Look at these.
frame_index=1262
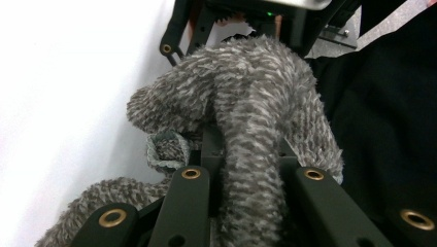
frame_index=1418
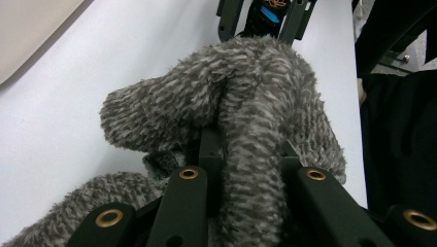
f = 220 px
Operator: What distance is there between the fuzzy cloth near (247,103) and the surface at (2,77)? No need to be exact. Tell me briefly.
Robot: I get 8 inches.
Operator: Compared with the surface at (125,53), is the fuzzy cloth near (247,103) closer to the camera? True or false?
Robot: true
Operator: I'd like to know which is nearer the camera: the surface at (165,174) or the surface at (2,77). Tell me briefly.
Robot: The surface at (165,174) is in front.
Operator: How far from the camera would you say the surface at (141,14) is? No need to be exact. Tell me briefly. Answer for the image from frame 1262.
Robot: Approximately 9 inches.
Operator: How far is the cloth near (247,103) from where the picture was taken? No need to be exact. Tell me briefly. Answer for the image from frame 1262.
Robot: Depth: 3 inches.
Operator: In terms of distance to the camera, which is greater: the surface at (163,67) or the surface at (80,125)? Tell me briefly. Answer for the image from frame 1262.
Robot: The surface at (163,67) is the more distant one.
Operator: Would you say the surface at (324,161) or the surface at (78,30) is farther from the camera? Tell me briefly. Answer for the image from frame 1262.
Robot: The more distant is the surface at (78,30).
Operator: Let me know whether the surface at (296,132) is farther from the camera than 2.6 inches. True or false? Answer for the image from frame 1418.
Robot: true
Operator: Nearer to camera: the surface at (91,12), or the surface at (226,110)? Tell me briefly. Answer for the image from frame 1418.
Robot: Pretty sure it's the surface at (226,110).
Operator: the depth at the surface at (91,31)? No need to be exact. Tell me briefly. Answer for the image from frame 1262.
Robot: Depth: 8 inches.
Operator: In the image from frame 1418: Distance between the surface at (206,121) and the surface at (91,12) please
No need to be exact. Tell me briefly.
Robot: My estimate is 8 inches.
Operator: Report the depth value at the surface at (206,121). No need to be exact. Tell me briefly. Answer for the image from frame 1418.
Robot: That's 4 inches.
